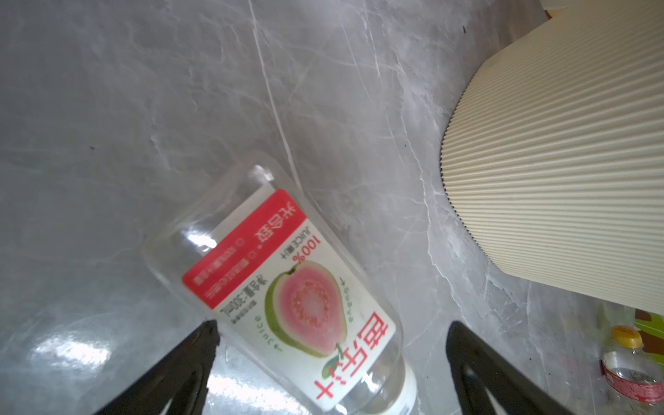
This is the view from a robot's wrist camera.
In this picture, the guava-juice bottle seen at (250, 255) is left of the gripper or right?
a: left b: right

a

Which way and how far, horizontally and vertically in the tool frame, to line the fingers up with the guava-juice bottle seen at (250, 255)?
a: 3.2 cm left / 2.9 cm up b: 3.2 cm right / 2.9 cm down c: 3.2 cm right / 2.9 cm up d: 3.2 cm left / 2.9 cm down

a

